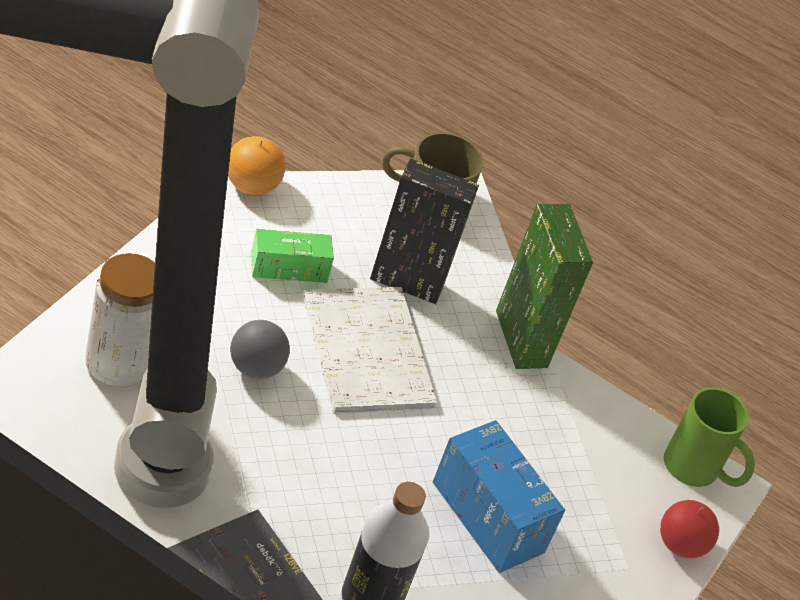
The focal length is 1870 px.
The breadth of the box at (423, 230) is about 0.3 ft.
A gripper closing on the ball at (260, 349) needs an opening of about 0.2 ft.
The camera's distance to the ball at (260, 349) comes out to 6.7 ft.
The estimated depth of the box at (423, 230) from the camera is 7.1 ft.
